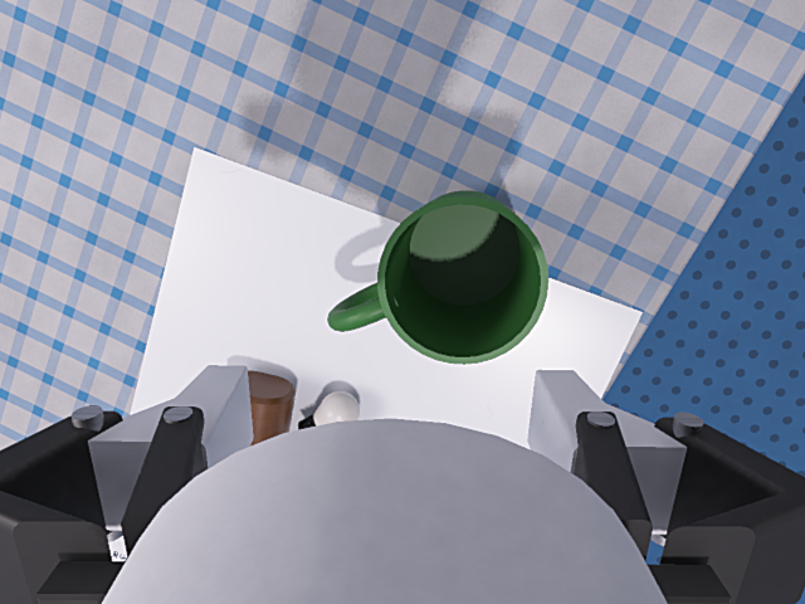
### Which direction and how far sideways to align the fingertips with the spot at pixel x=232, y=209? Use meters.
The arm's lateral step to align the jaws with the spot at pixel x=232, y=209 is 0.095 m left.

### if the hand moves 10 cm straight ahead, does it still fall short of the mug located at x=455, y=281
yes

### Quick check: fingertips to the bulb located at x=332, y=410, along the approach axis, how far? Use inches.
The forward offset of the bulb located at x=332, y=410 from the gripper's fingertips along the approach axis is 6.8 in.

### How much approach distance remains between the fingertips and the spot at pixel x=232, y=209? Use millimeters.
Moving straight along its axis, the tool tip reaches the level of the spot at pixel x=232, y=209 after 218 mm.

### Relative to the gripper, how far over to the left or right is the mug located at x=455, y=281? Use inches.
The side-to-side move that centers the gripper on the mug located at x=455, y=281 is 1.4 in right.

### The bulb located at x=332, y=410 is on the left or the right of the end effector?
For alignment with the bulb located at x=332, y=410, the direction of travel is left.

